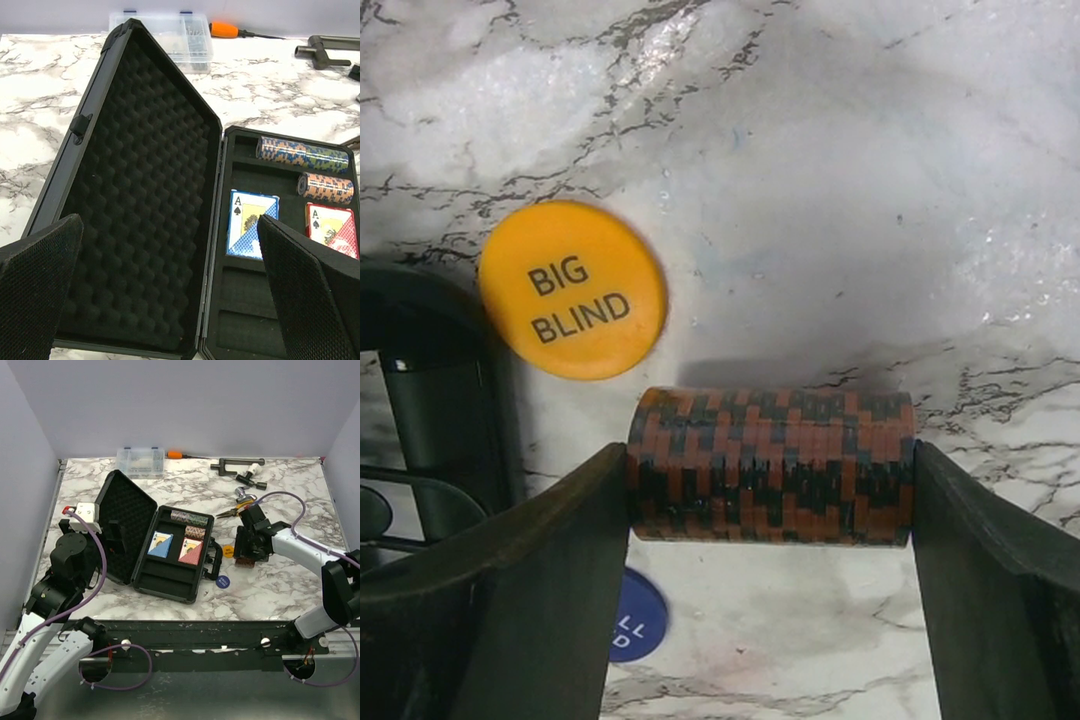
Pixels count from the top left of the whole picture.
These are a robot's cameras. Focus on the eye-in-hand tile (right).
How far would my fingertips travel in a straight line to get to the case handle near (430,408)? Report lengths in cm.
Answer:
Estimated at 9.1 cm.
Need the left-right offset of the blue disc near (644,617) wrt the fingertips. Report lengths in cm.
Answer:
4.9 cm to the left, approximately.
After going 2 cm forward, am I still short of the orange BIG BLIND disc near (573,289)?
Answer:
Yes.
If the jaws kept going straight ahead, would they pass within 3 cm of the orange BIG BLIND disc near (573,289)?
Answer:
No.
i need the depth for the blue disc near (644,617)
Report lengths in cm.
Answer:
Maybe 21.3 cm.
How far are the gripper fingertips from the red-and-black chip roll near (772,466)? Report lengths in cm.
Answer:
I'd put it at 1.4 cm.
